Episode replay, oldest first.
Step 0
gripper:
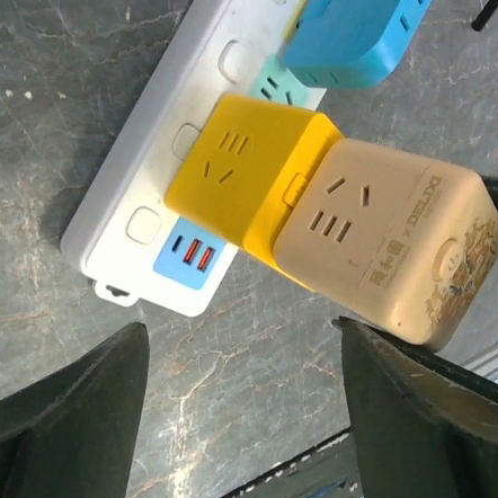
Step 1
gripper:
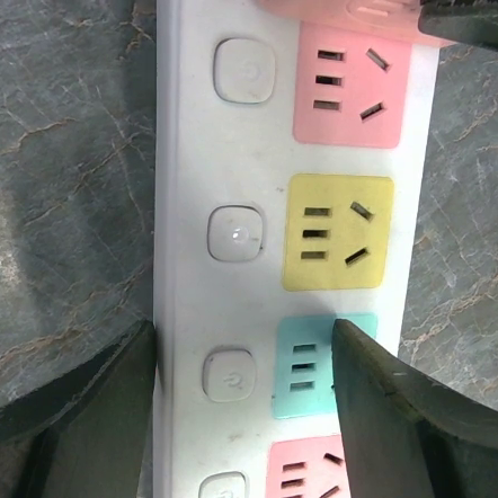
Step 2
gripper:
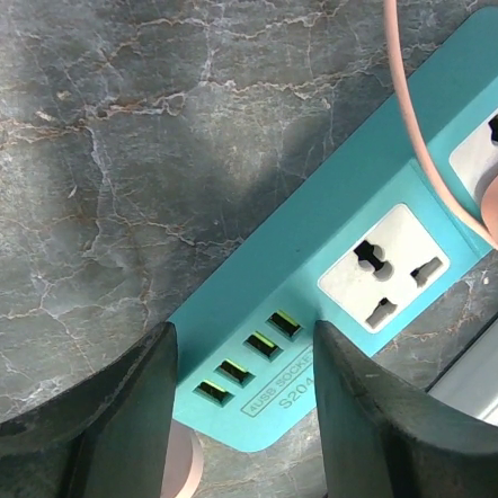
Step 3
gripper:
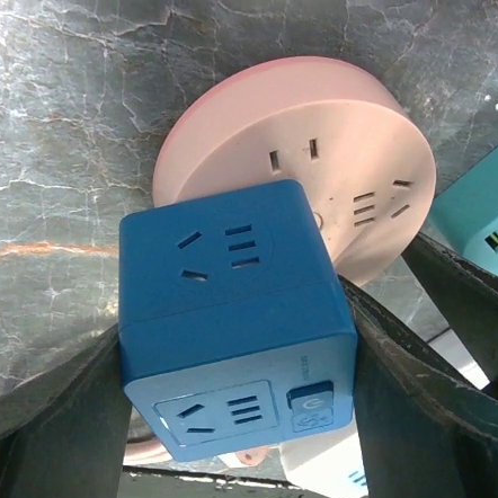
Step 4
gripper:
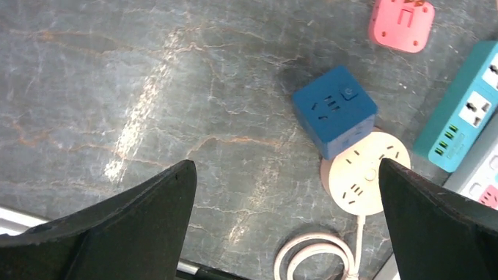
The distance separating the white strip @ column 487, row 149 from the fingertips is 34.0 centimetres.
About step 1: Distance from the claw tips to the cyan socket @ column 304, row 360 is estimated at 2.1 centimetres.
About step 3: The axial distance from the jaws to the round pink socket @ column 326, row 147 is 4.5 centimetres.
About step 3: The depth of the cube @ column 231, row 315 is 12.3 centimetres.
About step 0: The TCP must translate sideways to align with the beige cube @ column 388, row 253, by 4.7 centimetres right.
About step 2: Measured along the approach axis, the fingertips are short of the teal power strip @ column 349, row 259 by 1.2 centimetres.
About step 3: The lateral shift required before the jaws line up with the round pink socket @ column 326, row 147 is 2.6 centimetres right.
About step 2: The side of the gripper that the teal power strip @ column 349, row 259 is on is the right.
